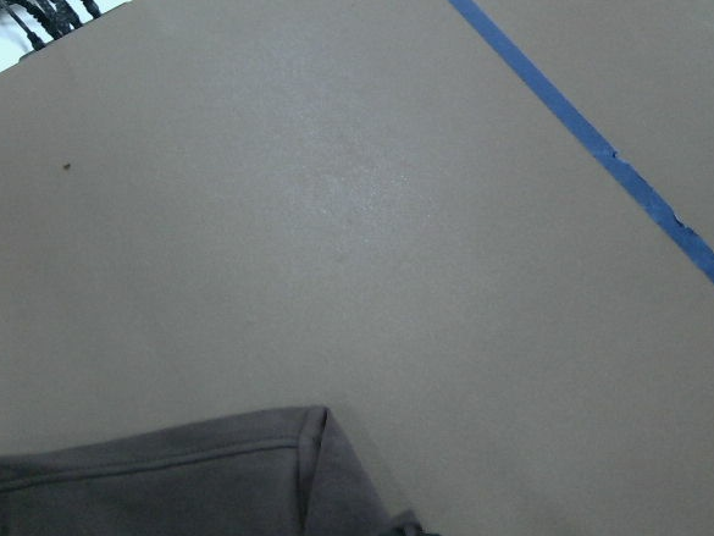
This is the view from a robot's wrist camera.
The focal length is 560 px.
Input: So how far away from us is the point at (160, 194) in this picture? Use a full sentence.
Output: The photo places the point at (160, 194) at a depth of 10.6 in.
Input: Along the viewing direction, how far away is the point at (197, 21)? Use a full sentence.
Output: In camera coordinates, the point at (197, 21) has a depth of 12.1 in.
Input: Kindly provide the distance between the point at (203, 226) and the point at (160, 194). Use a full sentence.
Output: Measured point to point, the point at (203, 226) and the point at (160, 194) are 1.1 in apart.
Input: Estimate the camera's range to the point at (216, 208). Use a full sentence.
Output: From where the picture was taken, the point at (216, 208) is about 10.4 in away.
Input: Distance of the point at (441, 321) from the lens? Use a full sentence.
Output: The point at (441, 321) has a depth from the camera of 9.2 in.
